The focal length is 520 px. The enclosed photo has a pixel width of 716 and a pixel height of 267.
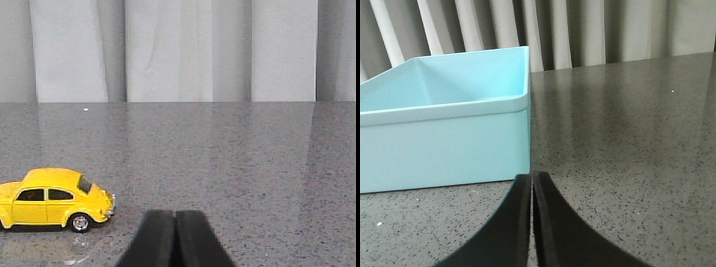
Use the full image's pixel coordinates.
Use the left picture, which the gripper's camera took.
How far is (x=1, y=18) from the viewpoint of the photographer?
0.749 metres

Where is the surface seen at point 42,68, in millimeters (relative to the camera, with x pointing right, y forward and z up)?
(-197, 756, 94)

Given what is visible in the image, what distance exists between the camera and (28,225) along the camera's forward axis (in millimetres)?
408

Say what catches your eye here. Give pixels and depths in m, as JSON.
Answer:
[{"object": "beetle", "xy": [42, 201], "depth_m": 0.404}]

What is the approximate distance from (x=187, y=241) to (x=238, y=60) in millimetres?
695

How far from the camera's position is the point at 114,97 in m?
0.784

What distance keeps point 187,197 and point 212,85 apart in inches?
12.95

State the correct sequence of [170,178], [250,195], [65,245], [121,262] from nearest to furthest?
[121,262] < [65,245] < [250,195] < [170,178]

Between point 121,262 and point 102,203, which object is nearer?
point 121,262

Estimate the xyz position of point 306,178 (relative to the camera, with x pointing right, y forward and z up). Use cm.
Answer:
(12.5, 51.0, -4.3)

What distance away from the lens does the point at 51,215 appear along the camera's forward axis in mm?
406

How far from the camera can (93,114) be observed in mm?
706

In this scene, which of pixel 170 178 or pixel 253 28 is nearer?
pixel 170 178

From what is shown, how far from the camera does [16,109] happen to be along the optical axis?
2.388 ft

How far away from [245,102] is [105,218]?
0.403 metres

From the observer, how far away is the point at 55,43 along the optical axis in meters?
0.741

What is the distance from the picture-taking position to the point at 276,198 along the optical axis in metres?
0.466
